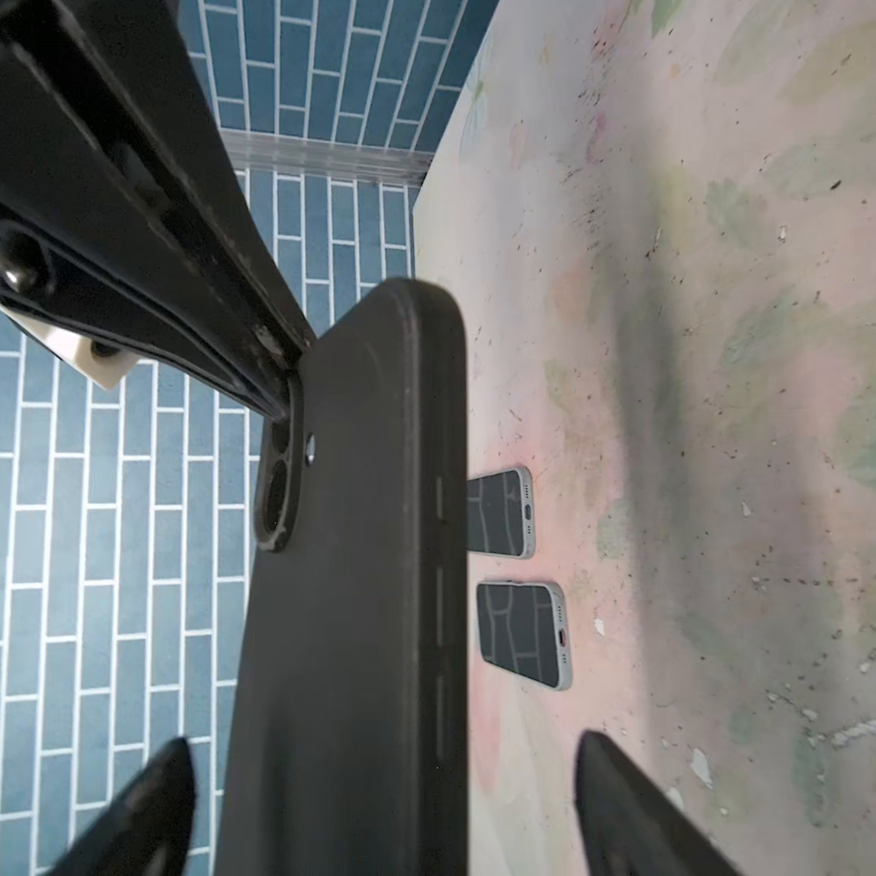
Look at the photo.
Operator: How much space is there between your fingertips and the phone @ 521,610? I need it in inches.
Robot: 14.5 inches
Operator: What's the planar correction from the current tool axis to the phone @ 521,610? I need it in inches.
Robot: right by 4.8 inches, down by 8.4 inches
